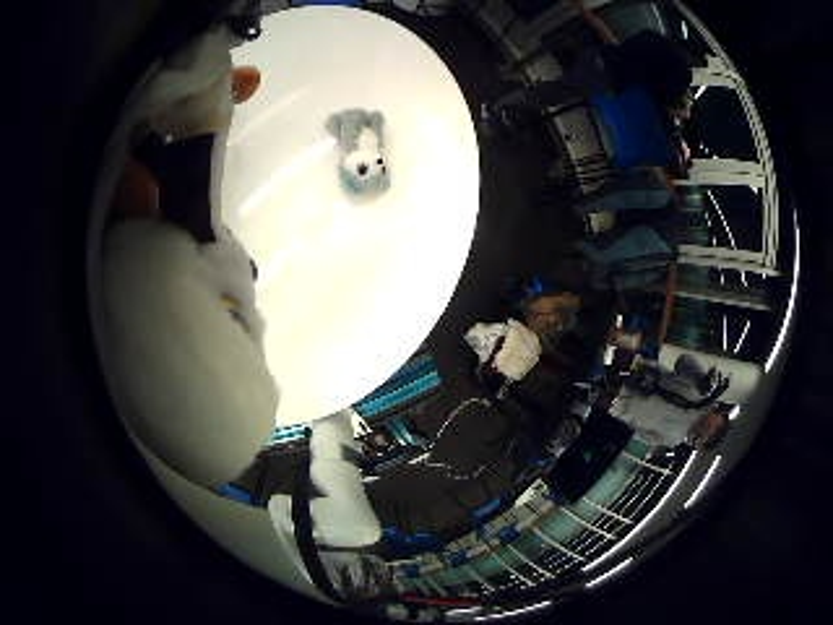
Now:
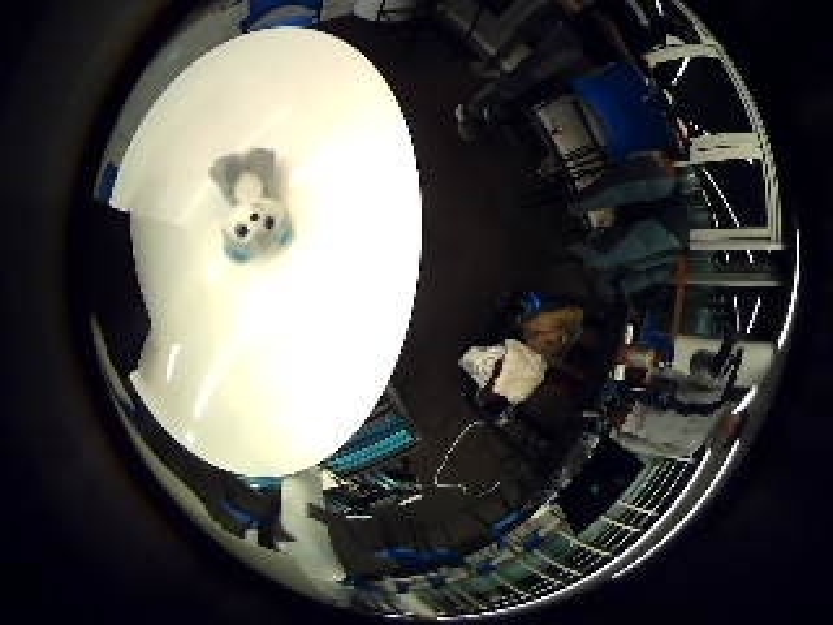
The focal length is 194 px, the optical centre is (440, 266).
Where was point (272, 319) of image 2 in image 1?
[360, 249]
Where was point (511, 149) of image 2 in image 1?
[526, 149]
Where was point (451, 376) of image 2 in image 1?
[455, 350]
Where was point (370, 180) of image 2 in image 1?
[447, 158]
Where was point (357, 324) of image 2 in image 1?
[429, 261]
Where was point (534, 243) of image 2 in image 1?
[539, 237]
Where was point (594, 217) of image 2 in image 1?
[596, 219]
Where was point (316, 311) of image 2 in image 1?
[400, 247]
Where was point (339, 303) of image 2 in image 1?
[418, 243]
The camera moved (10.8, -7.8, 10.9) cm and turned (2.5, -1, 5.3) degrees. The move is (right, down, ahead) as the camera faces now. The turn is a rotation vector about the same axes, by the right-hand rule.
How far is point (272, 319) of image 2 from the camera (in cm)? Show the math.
Match in image 1: (360, 249)
Lens distortion: too large to triangulate
Depth ≈ 21.7 cm
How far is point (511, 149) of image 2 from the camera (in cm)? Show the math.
Match in image 1: (526, 149)
Lens distortion: too large to triangulate
Depth ≈ 138.8 cm
